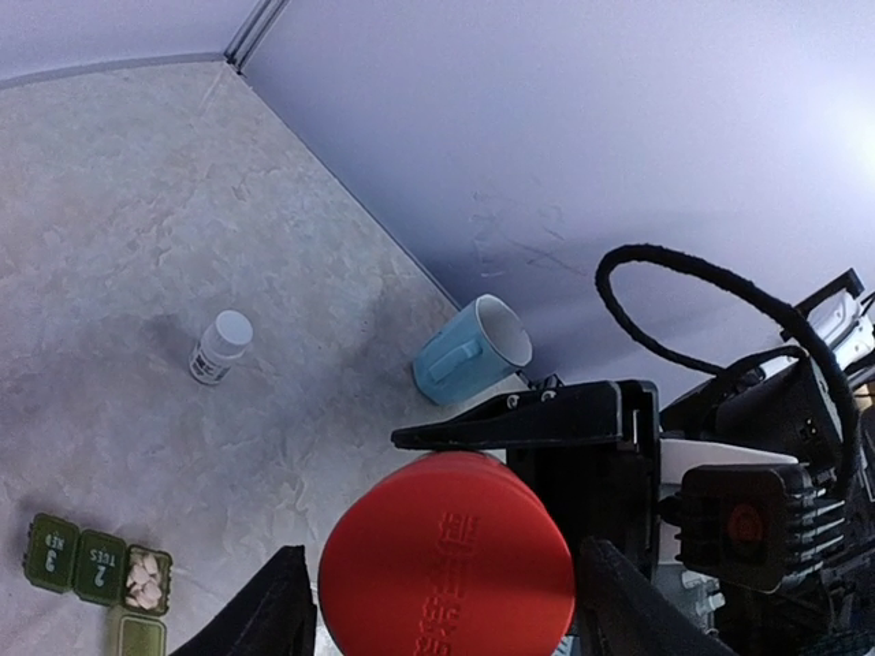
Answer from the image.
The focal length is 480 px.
If the camera moved only as far as the lid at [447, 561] is away, would it still fall short of the white pill bottle at [226, 340]? yes
In this photo, which edge of the white pill bottle at [226, 340] faces toward the lid: right or left? right
To make space for a caption beside the white pill bottle at [226, 340], away from the lid, should the image be padded on the left or right edge? left
For a time-of-flight sensor at the lens, would the lid or the white pill bottle at [226, 340] return its echo later? Answer the white pill bottle at [226, 340] or the lid. the white pill bottle
